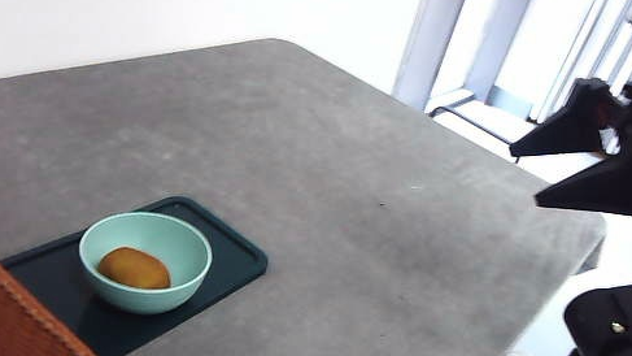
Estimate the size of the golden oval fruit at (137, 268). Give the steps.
True span ≈ 6.5 cm
Edges: (101, 259), (169, 276)
Span in the image = sqrt((169 - 101)^2 + (276 - 259)^2) = 70 px
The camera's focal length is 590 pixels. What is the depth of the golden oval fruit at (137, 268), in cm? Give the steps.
Depth = focal length * true span / span in the image = 590 * 6.5 / 70 = 54.8 cm
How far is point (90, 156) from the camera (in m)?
0.764
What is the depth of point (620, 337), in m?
0.520
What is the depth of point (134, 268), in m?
0.550
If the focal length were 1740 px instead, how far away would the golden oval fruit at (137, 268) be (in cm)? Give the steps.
Depth = focal length * true span / span in the image = 1740 * 6.5 / 70 = 161.6 cm
